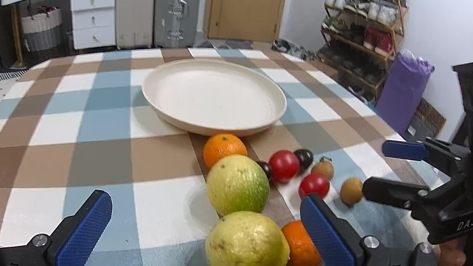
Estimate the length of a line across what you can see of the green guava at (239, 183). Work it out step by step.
Physical size ~ 4.8 cm
Endpoints: (206, 187), (271, 180)
Apparent size = sqrt((271 - 206)**2 + (187 - 180)**2) = 65 px
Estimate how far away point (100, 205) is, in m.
0.091
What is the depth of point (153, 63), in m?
0.425
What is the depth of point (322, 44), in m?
1.872
